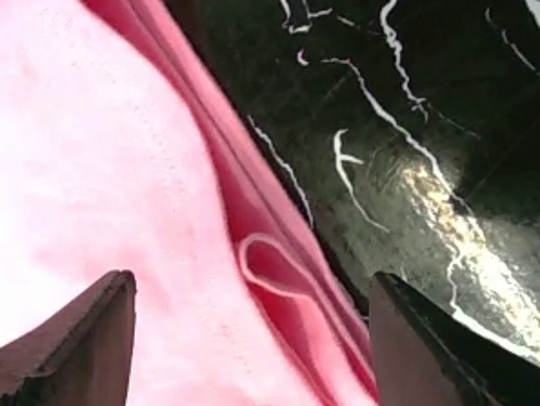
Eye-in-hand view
[INFO] sensor-to-point at <57, 181> distance: 22.9 cm
[INFO] camera-to-point at <433, 295> distance: 17.6 cm
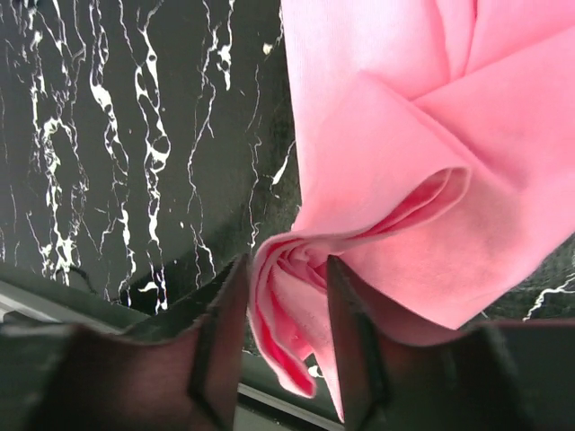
[INFO] sensor-to-point at <526, 228> distance: 12.8 cm
[INFO] camera-to-point at <220, 377> distance: 8.7 cm
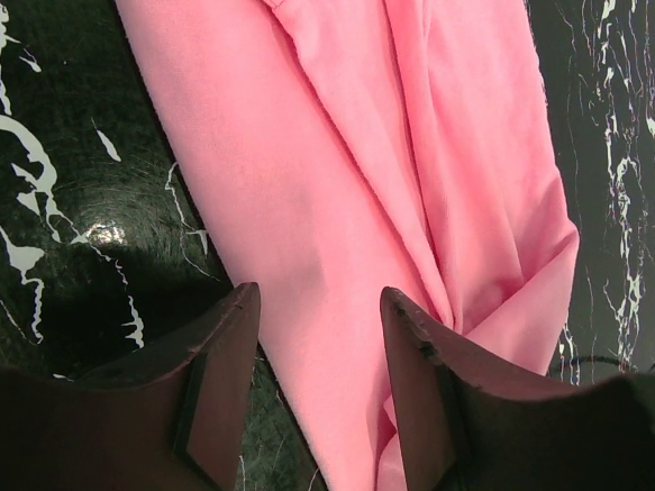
[INFO] sensor-to-point at <427, 378> distance: 8.5 cm
[INFO] camera-to-point at <419, 281> distance: 20.7 cm
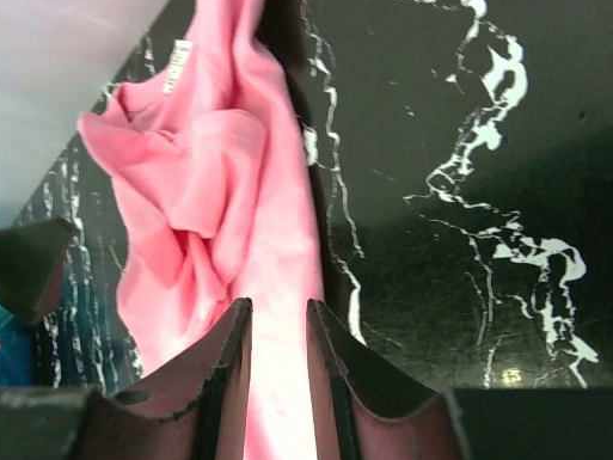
[INFO] sensor-to-point at <230, 136> distance: 26.1 cm
[INFO] camera-to-point at <269, 403> distance: 26.5 cm
